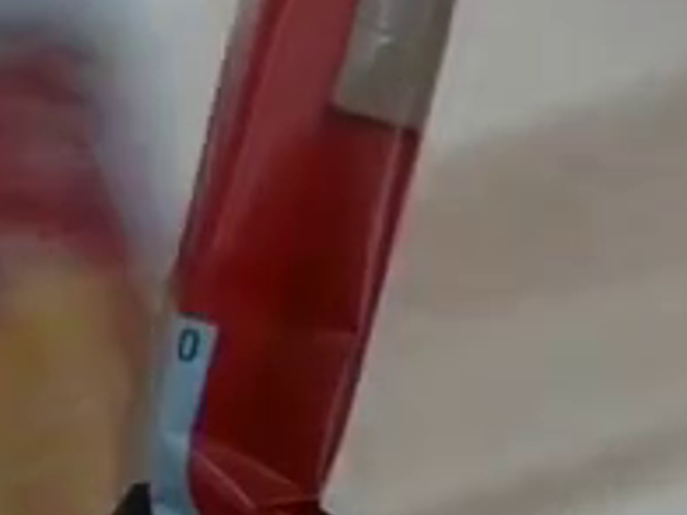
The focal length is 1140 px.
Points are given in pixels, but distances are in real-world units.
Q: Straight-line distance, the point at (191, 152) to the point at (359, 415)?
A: 0.085 m
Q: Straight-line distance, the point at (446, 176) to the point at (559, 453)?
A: 0.086 m
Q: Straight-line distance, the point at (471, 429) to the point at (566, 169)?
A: 0.075 m
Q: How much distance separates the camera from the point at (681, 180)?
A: 0.335 m
